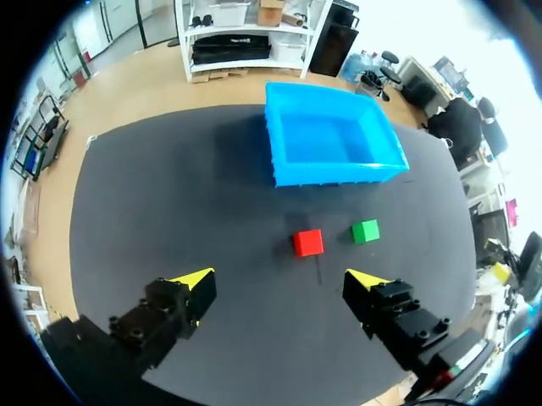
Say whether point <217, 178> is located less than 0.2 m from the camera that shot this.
No.
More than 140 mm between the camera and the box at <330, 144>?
Yes.
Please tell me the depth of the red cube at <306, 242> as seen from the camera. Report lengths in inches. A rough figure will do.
9 in.
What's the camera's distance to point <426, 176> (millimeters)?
346 mm.
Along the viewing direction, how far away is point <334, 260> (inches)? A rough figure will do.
10 in.
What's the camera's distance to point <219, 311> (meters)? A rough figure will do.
0.20 m.
